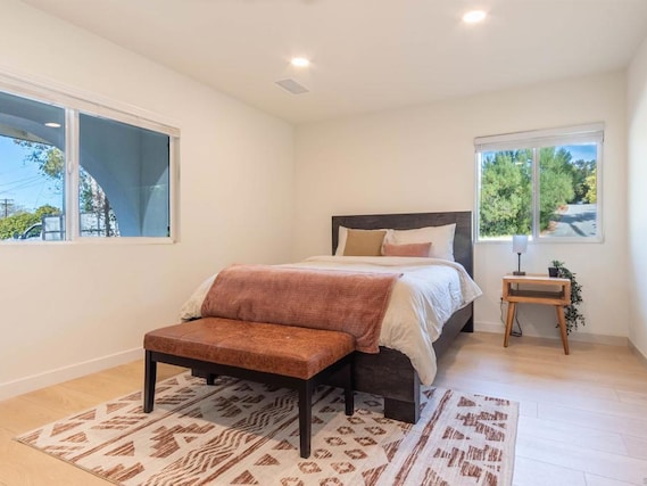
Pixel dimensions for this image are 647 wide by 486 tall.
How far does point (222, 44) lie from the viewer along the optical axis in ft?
9.24

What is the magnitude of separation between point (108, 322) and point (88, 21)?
6.82ft

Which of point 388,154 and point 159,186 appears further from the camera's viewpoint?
point 388,154

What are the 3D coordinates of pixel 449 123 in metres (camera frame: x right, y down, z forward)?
(1.32, -1.25, 3.86)

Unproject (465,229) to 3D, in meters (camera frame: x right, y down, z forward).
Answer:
(1.43, -0.14, 3.69)

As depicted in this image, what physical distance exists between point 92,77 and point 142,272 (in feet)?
4.77

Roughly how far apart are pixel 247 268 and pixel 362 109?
257cm

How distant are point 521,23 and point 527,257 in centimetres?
205

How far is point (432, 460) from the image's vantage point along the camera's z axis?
1.53 meters

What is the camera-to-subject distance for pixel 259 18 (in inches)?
97.5

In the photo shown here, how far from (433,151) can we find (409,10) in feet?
5.92

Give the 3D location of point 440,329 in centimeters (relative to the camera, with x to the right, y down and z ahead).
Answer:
(68, 50, 213)

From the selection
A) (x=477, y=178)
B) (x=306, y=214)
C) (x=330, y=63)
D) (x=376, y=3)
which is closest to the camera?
(x=376, y=3)

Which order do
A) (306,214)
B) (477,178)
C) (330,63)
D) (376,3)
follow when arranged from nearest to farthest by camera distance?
(376,3) → (330,63) → (477,178) → (306,214)

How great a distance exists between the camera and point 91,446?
5.55ft

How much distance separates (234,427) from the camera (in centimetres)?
185

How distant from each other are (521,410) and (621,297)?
199cm

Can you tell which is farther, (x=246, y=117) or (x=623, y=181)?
(x=246, y=117)

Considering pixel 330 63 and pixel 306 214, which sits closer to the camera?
pixel 330 63

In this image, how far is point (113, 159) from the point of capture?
296 cm

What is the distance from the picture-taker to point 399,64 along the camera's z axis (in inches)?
121

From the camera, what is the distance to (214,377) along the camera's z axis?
2.46 m

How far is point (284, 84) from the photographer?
352cm
